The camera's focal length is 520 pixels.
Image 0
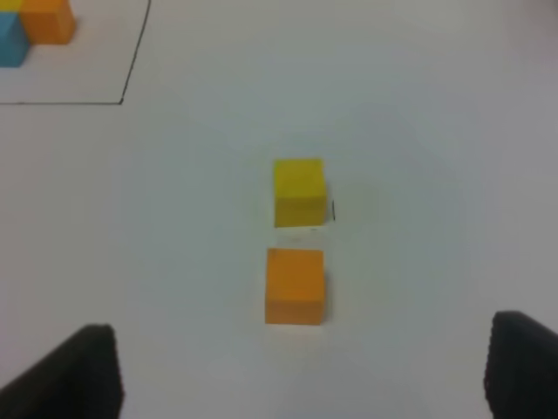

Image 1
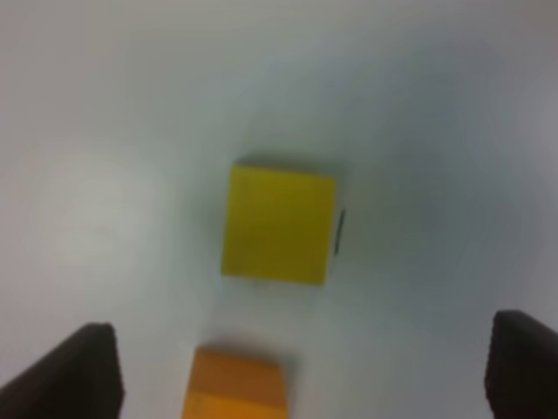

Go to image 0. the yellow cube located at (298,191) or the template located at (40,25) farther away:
template
